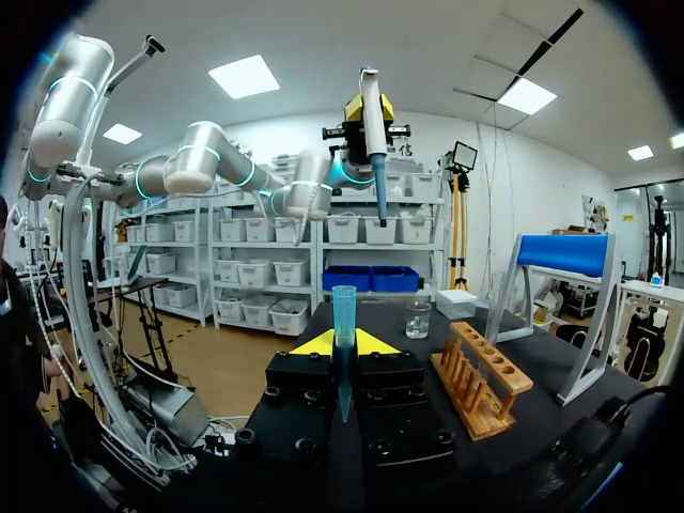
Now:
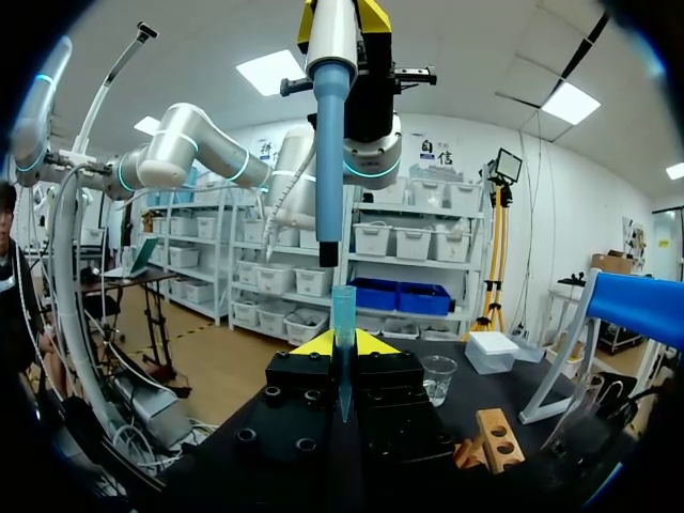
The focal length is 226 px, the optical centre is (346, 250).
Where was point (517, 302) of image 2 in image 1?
[482, 277]
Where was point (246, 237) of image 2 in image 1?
[223, 237]
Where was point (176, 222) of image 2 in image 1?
[152, 229]
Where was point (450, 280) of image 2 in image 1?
[417, 260]
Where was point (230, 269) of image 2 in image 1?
[211, 270]
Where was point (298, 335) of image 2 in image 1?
[284, 323]
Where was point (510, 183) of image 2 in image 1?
[466, 171]
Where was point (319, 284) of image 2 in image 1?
[297, 274]
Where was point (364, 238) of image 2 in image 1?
[336, 229]
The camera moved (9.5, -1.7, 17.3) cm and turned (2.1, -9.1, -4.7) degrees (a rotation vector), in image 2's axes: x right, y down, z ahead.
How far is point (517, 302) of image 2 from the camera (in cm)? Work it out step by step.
Same point in image 1: (482, 277)
Lens distortion: too large to triangulate
Depth by eye ≈ 192.3 cm
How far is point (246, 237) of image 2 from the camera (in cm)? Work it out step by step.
Same point in image 1: (223, 237)
Lens distortion: too large to triangulate
Depth by eye ≈ 214.6 cm
